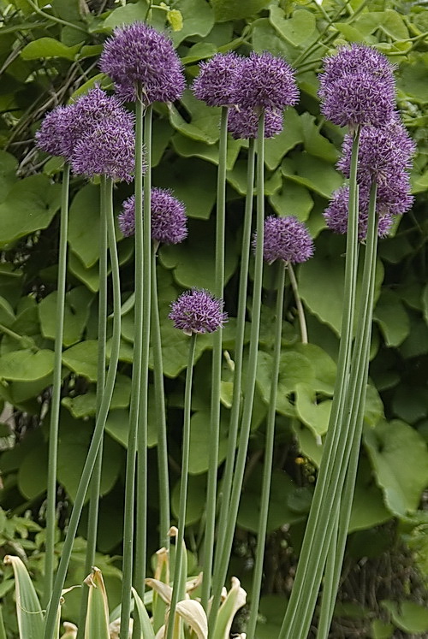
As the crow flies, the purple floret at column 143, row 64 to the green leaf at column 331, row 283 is 3 feet.
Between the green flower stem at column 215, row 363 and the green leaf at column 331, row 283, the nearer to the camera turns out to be the green flower stem.
